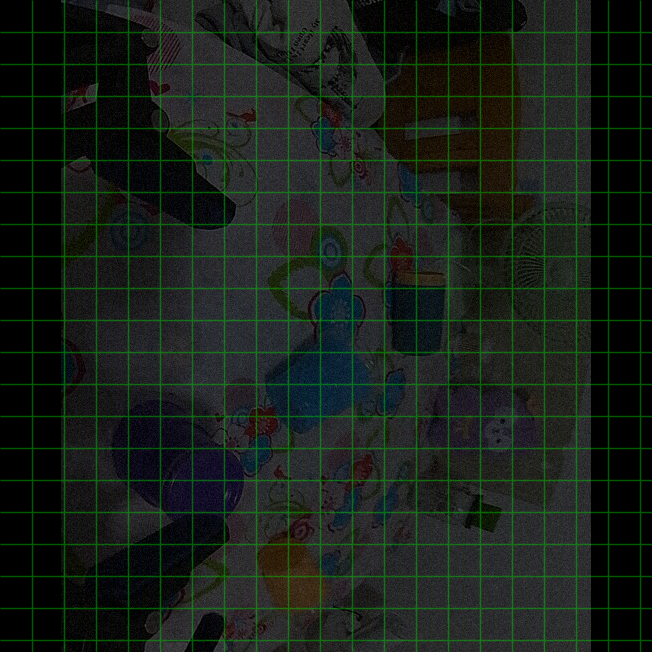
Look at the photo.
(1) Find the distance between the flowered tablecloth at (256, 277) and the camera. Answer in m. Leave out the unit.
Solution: 0.274
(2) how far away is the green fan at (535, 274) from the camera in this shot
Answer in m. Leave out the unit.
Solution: 0.426
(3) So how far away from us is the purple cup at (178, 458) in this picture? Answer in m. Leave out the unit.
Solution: 0.154
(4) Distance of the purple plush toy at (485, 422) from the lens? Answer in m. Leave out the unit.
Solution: 0.568
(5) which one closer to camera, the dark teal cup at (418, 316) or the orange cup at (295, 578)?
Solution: orange cup
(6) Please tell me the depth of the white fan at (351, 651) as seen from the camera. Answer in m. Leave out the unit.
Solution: 0.581
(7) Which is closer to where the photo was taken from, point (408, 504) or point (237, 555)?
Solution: point (237, 555)
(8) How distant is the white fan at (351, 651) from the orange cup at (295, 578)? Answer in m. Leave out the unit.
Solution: 0.658
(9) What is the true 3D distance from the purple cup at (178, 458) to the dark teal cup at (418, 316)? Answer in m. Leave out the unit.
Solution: 0.339
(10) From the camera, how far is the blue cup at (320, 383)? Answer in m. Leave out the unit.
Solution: 0.274
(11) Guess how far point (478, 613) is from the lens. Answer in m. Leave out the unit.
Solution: 0.584
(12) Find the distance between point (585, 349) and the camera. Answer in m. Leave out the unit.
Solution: 0.528
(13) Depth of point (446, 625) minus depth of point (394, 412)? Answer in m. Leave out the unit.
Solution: 0.137
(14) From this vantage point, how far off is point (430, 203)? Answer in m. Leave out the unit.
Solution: 0.511
